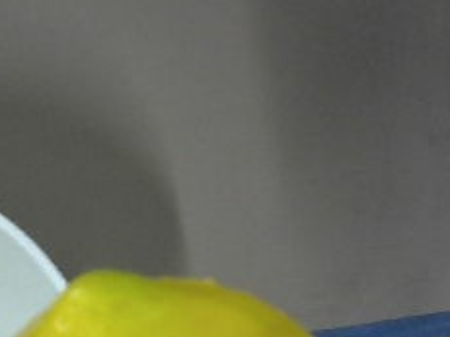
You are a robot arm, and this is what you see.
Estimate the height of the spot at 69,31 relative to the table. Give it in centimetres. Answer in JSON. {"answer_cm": 0.0}
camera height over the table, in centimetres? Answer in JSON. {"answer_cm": 32.4}
